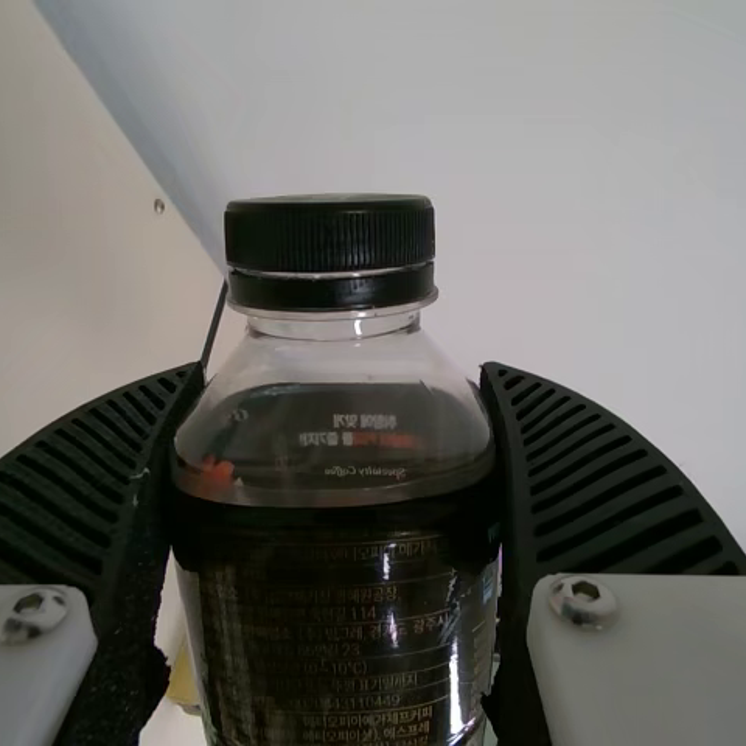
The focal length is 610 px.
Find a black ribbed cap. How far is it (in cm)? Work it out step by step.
Pixel: (345, 226)
Endpoints: (330, 195), (330, 310)
Apparent size = 310 - 195 = 115 px
True size ≈ 1.8 cm
Distance = focal length * true size / apparent size = 610 * 1.8 / 115 = 9.5 cm
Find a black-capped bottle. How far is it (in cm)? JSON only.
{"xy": [334, 505], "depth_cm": 8.8}
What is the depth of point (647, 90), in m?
0.498
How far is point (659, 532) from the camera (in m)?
0.081
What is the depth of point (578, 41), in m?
0.471
